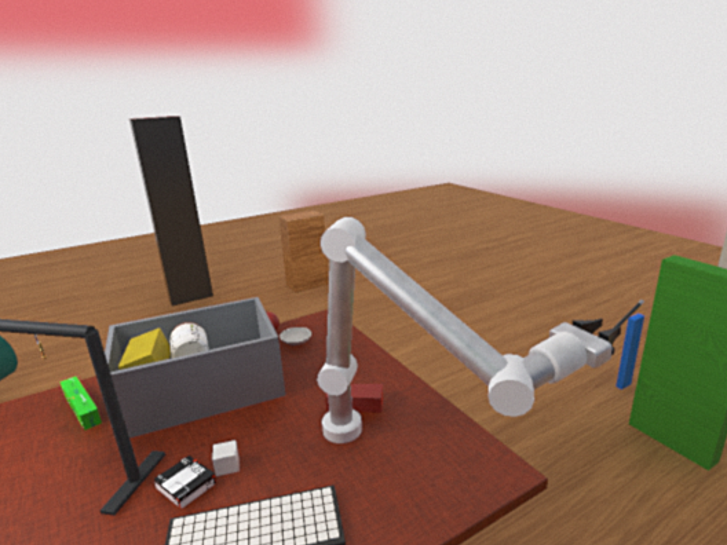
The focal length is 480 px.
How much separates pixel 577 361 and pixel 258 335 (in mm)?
932

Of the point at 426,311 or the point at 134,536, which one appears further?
the point at 134,536

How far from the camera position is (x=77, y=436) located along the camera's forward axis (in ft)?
3.708

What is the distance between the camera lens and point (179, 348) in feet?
3.918

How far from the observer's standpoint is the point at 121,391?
107.4 cm

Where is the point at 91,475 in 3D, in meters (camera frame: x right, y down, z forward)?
(-0.559, 0.420, 1.014)

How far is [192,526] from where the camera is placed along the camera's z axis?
86.0cm

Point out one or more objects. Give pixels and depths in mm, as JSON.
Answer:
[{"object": "jar", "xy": [187, 340], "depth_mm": 1196}, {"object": "keyboard", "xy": [249, 536], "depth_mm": 833}, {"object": "box", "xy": [185, 481], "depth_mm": 949}]

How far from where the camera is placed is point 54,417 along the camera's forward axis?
1202 mm

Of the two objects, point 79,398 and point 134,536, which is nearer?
point 134,536

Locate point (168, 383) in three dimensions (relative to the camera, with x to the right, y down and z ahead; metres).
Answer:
(-0.439, 0.252, 1.108)

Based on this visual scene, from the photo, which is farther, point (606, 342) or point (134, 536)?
point (134, 536)

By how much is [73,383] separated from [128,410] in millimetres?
274

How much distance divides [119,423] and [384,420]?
54.9cm

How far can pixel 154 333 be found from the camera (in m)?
1.222

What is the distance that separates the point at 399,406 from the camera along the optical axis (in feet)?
3.827

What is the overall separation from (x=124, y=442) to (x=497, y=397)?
70.7 centimetres

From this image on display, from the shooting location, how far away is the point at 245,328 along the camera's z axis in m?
1.403
